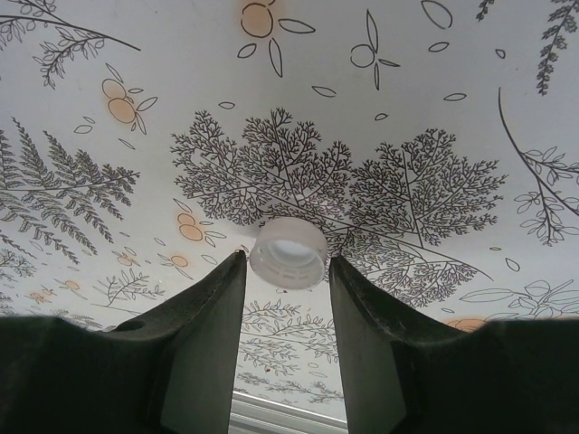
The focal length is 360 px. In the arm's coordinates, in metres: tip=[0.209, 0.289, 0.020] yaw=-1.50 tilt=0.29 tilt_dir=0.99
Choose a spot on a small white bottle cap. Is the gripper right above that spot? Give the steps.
Small white bottle cap: pixel (288, 257)
Where the gripper would land: (290, 252)
Error right in the image ≈ -0.001 m
Error up in the image ≈ -0.003 m
Image right, in the arm's axes = (cos(yaw), sin(yaw)) = (cos(-1.50), sin(-1.50)) = (0.071, -0.997)
Image up, in the arm's axes = (-sin(yaw), cos(yaw)) = (0.997, 0.071)
Move = error right × image right + error up × image up = -0.001 × (0.071, -0.997) + (-0.003) × (0.997, 0.071) = (-0.003, 0.001) m
Goal = tip + move = (0.209, 0.289) + (-0.003, 0.001) = (0.206, 0.290) m
Distance to move = √((-0.003)² + 0.001²) = 0.003 m
Lined up (within 0.02 m)? 0.003 < 0.02, so yes
